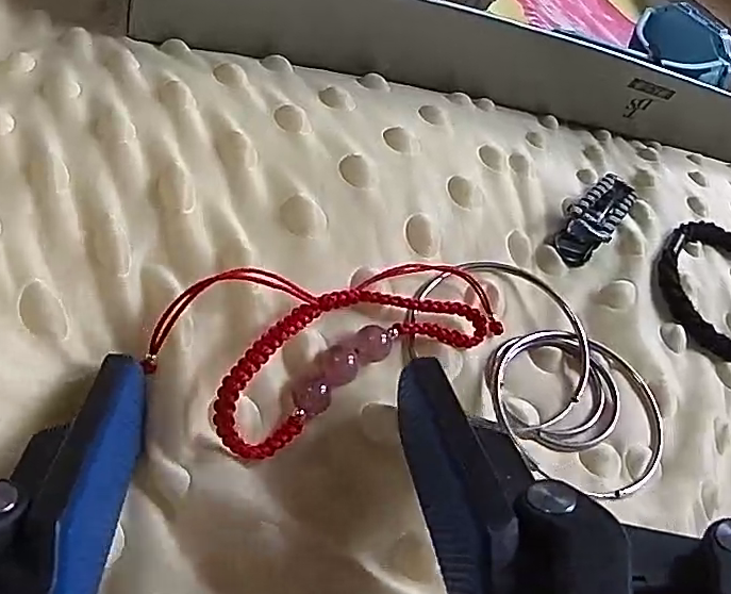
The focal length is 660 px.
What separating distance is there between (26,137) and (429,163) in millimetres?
102

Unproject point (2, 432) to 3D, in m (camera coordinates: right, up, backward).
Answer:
(-0.056, -0.023, -0.091)

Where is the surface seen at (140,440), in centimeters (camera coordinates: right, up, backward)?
(-3.6, -2.4, -10.2)

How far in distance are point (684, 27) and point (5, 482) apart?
32.9 centimetres

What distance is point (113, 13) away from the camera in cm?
17.7

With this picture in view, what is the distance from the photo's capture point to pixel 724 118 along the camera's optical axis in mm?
237

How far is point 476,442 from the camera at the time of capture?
9.4 cm

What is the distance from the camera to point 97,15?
0.174 meters

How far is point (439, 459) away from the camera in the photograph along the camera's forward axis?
9.4cm

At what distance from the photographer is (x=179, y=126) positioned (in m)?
0.145

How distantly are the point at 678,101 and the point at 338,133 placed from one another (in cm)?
14.4

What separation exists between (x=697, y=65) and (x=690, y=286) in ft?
0.446

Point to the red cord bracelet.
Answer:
(335, 356)

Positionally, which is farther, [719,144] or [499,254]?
[719,144]

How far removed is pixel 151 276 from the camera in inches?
4.71

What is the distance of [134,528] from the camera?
3.68 inches

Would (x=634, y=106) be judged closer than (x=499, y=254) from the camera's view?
No

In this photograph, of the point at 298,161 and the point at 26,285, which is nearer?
the point at 26,285
